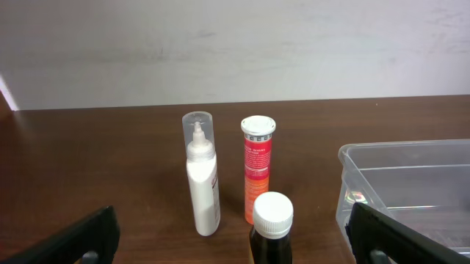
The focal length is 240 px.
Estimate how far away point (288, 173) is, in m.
0.381
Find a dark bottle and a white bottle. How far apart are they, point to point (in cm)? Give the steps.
Dark bottle: at (273, 209), depth ≈ 17.6 cm
White bottle: at (201, 162), depth ≈ 24.4 cm
Gap across the image ≈ 6.8 cm
Depth gap = 24.4 - 17.6 = 6.8 cm
Distance = √(gap across the image² + depth gap²) = √(6.8² + 6.8²) = 9.6 cm
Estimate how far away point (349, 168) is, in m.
0.242
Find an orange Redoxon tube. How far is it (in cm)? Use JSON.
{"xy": [258, 125], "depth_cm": 23.6}
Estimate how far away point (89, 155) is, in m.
0.440
